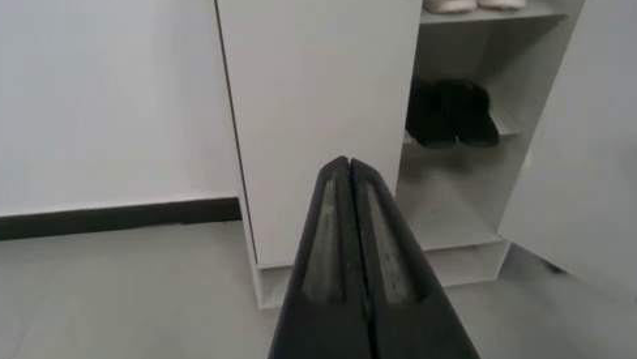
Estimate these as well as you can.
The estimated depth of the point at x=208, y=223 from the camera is 100.3cm.
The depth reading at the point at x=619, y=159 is 59.3cm.
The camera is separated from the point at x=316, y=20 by 50.3cm.
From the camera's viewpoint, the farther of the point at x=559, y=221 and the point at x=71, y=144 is the point at x=71, y=144.
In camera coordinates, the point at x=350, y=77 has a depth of 55.6cm.
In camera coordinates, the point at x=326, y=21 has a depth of 50.6cm.
